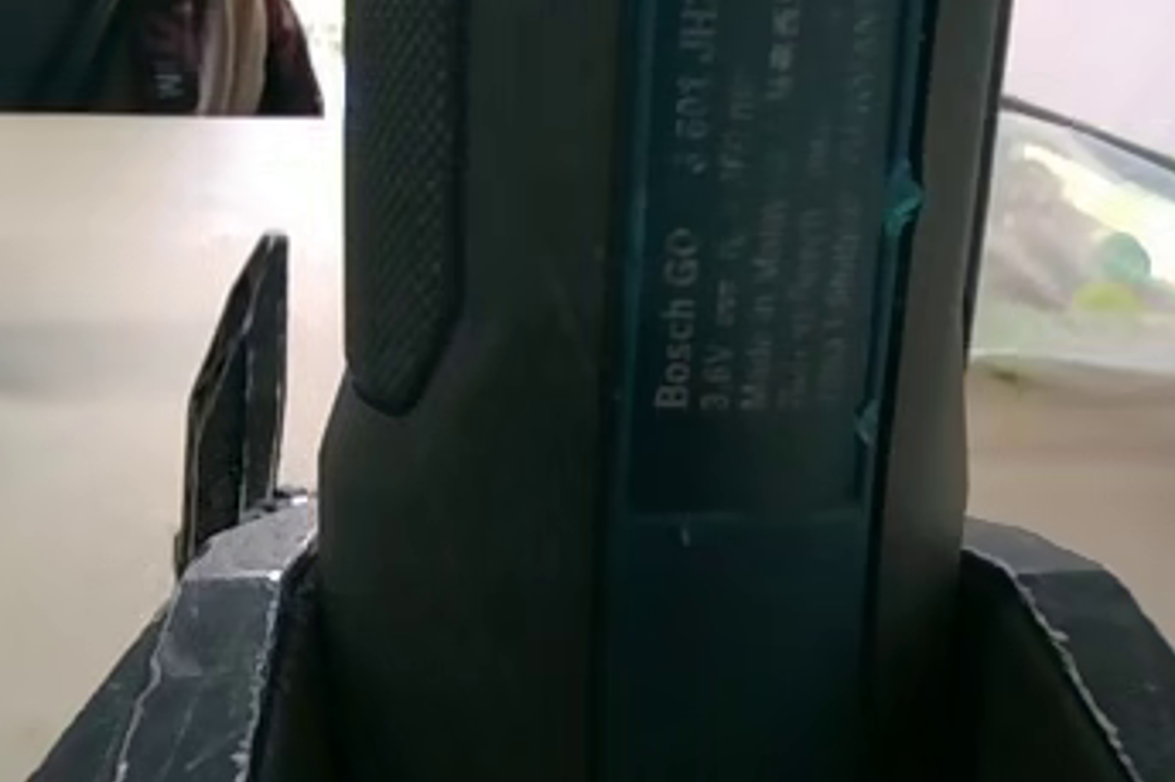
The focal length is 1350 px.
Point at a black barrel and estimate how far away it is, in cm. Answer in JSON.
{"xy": [643, 230], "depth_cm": 6.1}
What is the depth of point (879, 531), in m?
0.068
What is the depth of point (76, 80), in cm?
91.4
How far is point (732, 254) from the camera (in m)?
0.061
